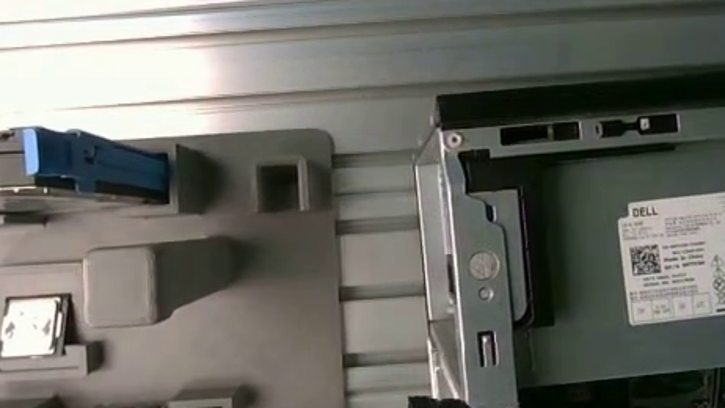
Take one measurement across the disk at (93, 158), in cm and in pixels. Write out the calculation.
Actual size ≈ 2.4 cm
Endpoints: (90, 194), (96, 135)
Size in the image = sqrt((96 - 90)^2 + (194 - 135)^2) = 59 px
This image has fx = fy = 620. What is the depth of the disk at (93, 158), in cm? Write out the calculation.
Distance = focal length * actual size / size in the image = 620 * 2.4 / 59 = 25.2 cm
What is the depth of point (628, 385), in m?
0.343
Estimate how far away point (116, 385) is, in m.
0.361
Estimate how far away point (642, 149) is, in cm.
21.4
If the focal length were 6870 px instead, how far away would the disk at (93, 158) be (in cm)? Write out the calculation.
Distance = focal length * actual size / size in the image = 6870 * 2.4 / 59 = 279.5 cm
